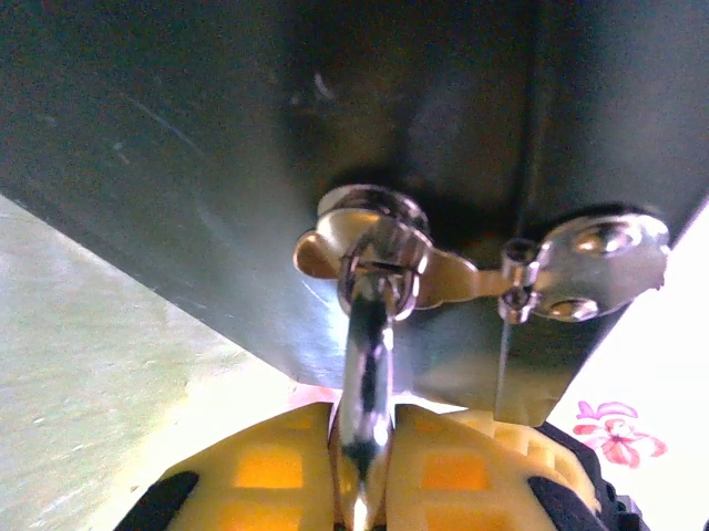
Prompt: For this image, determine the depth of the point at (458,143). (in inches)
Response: approximately 2.0 inches

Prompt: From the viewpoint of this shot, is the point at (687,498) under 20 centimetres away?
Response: no

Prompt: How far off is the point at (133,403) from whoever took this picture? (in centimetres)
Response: approximately 8.9 centimetres

